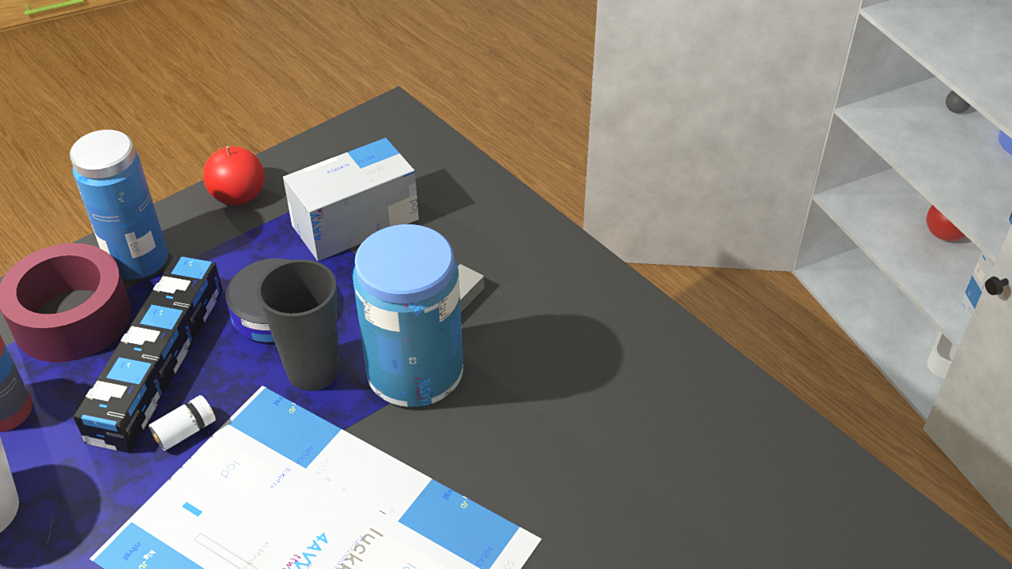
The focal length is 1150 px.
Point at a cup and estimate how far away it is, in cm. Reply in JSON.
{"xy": [306, 330], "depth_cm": 97.0}
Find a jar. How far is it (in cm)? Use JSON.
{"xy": [118, 202], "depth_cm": 106.0}
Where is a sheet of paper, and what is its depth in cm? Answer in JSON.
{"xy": [307, 506], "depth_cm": 95.5}
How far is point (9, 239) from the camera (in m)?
2.270
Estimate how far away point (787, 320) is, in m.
2.115
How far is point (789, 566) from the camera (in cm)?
91.6
